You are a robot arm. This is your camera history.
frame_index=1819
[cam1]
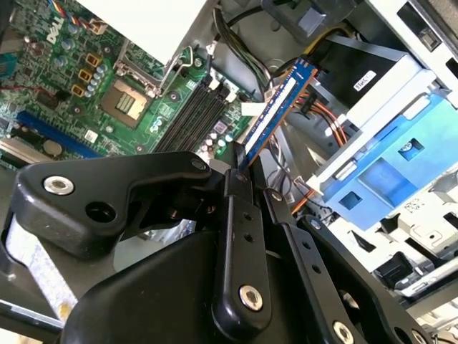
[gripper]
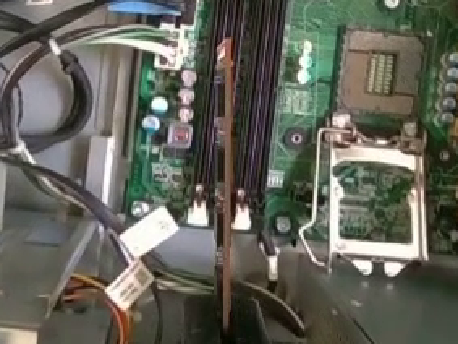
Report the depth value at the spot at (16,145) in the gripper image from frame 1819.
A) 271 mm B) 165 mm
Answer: A
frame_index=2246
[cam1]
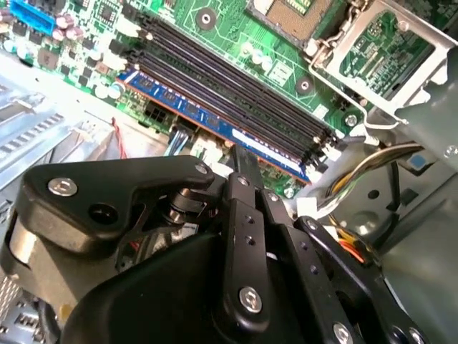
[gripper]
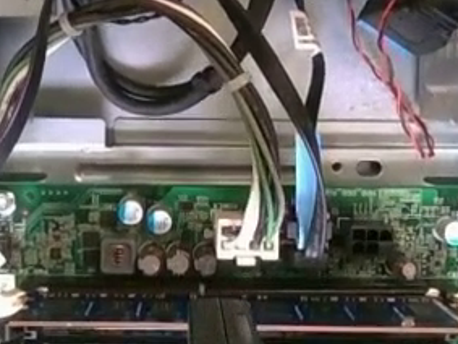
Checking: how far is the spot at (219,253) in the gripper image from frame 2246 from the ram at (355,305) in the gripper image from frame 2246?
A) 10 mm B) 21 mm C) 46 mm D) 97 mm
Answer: C
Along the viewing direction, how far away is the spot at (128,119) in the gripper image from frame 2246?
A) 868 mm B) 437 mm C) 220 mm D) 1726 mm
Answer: C
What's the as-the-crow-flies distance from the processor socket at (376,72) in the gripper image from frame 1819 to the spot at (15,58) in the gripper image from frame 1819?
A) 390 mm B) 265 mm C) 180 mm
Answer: C
